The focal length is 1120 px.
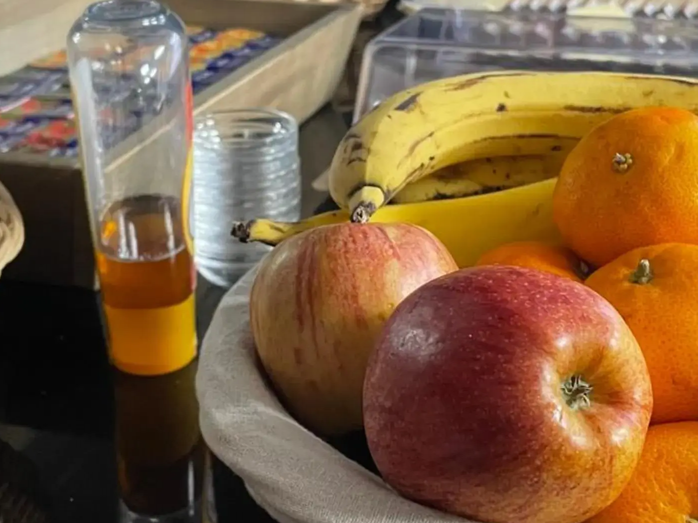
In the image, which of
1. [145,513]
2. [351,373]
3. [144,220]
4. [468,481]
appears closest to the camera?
[468,481]

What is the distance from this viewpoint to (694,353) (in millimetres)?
450

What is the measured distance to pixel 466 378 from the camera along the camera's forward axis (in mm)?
383

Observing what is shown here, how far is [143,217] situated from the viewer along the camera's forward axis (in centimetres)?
71

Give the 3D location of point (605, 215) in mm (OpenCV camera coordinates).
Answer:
(122, -22, 531)

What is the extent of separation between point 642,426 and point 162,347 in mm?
371

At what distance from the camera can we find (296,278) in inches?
19.0

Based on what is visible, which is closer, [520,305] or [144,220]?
[520,305]

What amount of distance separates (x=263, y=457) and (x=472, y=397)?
0.27 ft

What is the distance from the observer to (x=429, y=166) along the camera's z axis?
72 centimetres

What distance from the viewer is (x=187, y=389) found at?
0.70 meters

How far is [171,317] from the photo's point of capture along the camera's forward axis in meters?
0.69

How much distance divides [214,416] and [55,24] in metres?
0.77

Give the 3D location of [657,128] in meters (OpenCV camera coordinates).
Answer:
(0.15, -0.06, 0.53)

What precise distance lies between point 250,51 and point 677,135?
64 cm

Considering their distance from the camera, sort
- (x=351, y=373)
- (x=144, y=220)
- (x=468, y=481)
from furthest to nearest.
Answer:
1. (x=144, y=220)
2. (x=351, y=373)
3. (x=468, y=481)

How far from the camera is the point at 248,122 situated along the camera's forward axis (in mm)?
892

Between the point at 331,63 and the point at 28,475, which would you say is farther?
the point at 331,63

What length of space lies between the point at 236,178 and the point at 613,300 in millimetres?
436

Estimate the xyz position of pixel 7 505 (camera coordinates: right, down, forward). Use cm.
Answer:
(-18, 13, 59)

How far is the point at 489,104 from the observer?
0.74 meters

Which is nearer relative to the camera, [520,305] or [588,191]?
[520,305]

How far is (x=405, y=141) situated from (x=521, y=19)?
413 millimetres
